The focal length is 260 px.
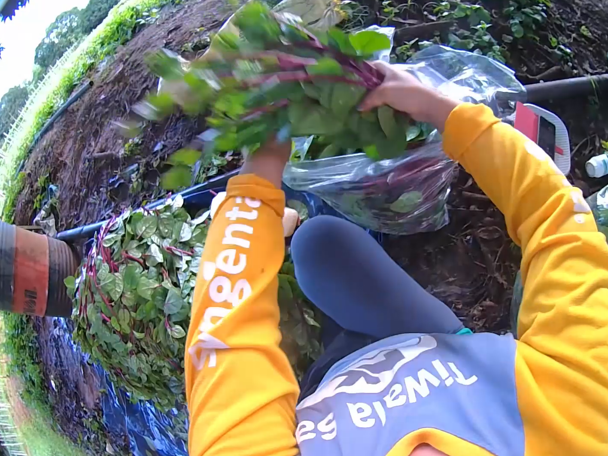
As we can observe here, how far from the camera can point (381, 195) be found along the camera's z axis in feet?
1.672

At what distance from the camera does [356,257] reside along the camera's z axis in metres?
0.433

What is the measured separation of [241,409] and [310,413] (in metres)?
0.089

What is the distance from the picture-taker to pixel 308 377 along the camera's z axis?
0.441 m

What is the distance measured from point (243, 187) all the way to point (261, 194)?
24 mm

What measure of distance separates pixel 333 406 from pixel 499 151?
33.9cm

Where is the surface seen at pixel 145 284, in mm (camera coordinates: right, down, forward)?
(-507, 172, 710)

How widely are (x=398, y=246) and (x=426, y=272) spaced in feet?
0.418

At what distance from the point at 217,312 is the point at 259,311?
0.046m

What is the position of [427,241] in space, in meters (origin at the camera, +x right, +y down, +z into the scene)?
(0.400, 0.044, 0.790)

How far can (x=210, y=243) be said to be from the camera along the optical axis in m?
0.279

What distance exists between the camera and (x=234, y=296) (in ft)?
0.809

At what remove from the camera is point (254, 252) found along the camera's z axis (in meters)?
0.276

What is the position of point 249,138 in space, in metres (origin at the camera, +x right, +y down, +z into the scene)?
(-0.079, -0.126, 0.354)

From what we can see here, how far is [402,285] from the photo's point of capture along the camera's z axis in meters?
0.432

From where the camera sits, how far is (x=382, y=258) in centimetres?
43.3

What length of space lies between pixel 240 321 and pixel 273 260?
0.083m

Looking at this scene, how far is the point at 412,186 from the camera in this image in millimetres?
483
